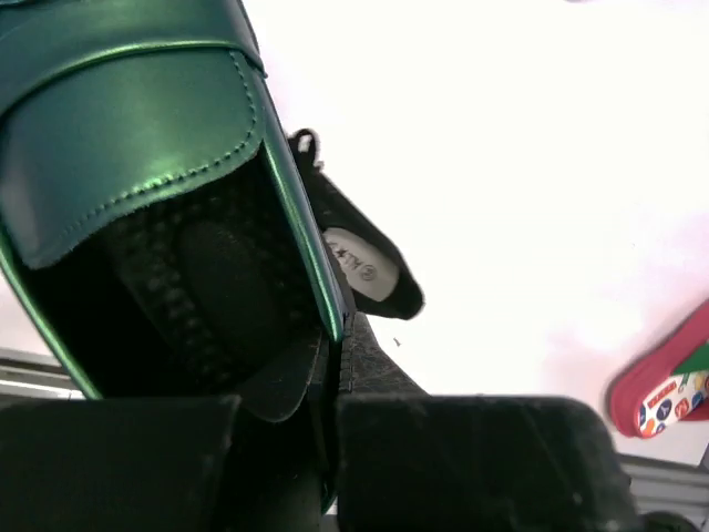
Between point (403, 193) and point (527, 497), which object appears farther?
point (403, 193)

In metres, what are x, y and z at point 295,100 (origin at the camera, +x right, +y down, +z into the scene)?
(-0.047, -0.129, 0.325)

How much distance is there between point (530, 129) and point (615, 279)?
20.1cm

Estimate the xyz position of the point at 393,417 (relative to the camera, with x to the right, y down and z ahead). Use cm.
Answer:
(0.3, 1.1, 3.3)

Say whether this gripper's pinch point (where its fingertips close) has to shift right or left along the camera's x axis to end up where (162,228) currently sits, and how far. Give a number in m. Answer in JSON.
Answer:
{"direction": "left", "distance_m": 0.058}

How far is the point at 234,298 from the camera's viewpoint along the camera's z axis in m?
0.147

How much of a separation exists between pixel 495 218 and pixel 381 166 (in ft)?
0.410

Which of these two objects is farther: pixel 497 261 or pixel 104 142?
pixel 497 261

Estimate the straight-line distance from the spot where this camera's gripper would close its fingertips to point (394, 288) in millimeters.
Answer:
189

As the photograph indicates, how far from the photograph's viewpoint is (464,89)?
369 millimetres

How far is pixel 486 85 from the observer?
37.5 cm

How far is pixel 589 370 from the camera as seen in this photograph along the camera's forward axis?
0.488 m

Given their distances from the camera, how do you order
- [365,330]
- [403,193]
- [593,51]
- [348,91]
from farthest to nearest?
[593,51] → [403,193] → [348,91] → [365,330]

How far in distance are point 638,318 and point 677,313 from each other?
0.064 metres

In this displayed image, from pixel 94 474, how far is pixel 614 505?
0.036 metres

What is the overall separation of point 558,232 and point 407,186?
175mm

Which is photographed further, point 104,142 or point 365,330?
point 365,330

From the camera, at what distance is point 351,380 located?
3.39 inches

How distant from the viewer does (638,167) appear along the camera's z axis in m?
0.451

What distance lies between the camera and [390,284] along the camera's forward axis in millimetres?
333

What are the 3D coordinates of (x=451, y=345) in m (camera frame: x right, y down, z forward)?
(0.090, 0.070, 0.417)

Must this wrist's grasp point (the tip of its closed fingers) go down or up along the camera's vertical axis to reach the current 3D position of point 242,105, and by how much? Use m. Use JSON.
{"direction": "up", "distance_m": 0.055}

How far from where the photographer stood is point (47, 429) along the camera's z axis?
0.033 meters

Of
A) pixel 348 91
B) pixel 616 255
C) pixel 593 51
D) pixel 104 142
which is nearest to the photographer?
pixel 104 142

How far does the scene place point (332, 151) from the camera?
1.123 feet

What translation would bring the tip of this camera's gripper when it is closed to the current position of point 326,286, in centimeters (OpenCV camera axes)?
(-0.2, -1.2, -3.5)

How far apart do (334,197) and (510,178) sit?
7.21 inches
